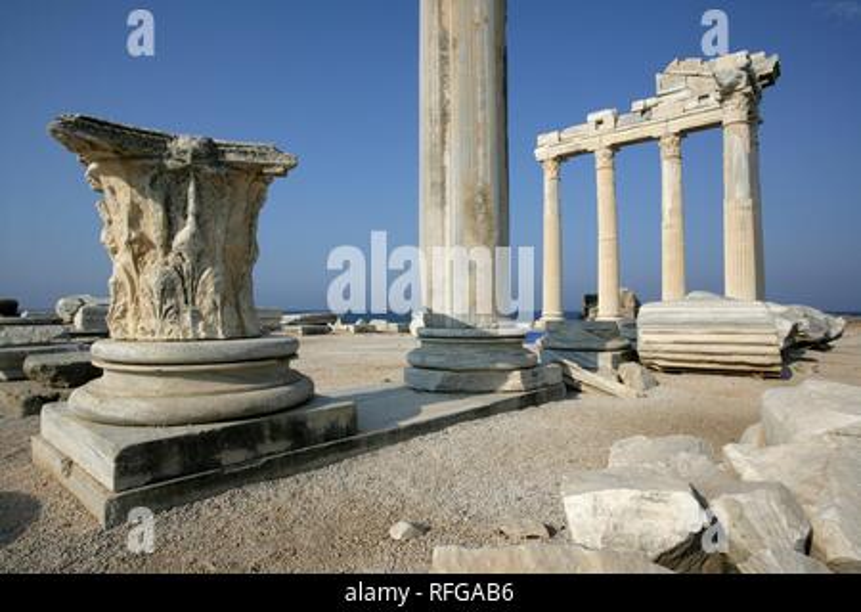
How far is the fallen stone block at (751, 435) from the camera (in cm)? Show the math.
Endpoints: (738, 440), (765, 440)
True size ≈ 28.3 cm
Size in the image = 765 - 738 = 27 px
Focal length ≈ 500 px
Distance from the camera = focal length · true size / size in the image = 500 · 28.3 / 27 = 524.1 cm
